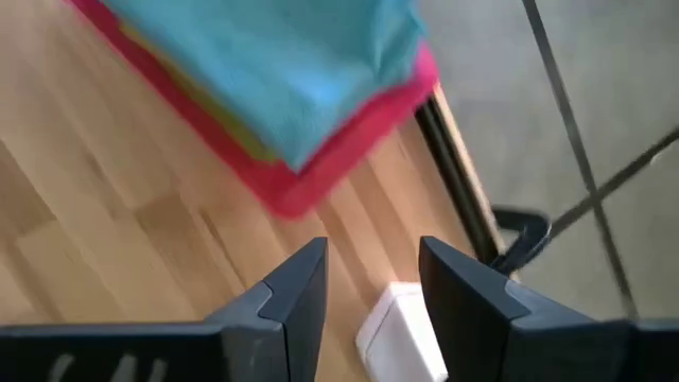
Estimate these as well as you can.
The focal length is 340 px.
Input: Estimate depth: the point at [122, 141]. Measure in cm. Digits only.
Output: 27.3
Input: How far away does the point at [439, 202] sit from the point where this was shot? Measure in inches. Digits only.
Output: 15.2
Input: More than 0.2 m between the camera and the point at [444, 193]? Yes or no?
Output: Yes
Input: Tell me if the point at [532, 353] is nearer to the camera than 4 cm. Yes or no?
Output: No
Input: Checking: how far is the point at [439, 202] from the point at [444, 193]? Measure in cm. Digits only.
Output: 1.1
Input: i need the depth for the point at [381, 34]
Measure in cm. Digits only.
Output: 25.3
